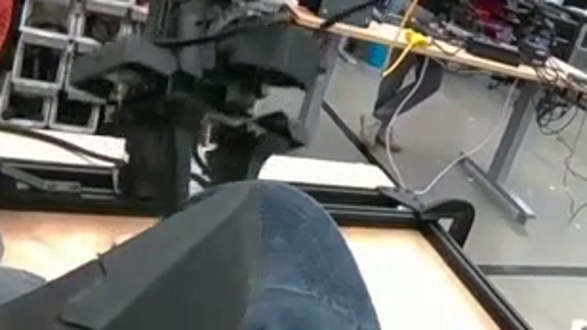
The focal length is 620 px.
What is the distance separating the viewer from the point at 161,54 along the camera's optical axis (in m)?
0.376

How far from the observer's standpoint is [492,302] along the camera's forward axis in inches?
28.06

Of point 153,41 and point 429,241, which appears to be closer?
point 153,41

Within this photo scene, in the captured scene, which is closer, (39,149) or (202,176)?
(202,176)

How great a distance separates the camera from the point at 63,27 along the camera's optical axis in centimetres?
225.9

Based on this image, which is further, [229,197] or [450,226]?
[450,226]

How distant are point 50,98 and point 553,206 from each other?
2.620 meters

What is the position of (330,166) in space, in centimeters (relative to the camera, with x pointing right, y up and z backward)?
(5.9, -0.2, -94.6)

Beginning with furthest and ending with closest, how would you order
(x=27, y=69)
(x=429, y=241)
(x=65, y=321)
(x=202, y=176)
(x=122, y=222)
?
(x=27, y=69) → (x=429, y=241) → (x=122, y=222) → (x=202, y=176) → (x=65, y=321)

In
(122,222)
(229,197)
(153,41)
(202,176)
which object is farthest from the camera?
(122,222)

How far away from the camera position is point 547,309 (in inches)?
96.92

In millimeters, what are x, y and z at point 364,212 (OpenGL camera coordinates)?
(97, -63, -827)

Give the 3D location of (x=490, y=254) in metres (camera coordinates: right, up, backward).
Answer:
(0.890, -0.405, -2.724)

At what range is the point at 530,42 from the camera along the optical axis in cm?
305.4

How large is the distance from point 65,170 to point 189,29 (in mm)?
365

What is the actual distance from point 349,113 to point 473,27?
95.7 centimetres

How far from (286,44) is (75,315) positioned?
1.143 ft

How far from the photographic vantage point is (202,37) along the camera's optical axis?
41.0 centimetres

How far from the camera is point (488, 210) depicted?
313.1cm

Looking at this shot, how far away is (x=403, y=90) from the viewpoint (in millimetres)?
3133

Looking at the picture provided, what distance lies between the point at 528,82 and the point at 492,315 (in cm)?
255.1

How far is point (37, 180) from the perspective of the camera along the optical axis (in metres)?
0.678

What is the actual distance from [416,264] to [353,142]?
8.300 ft
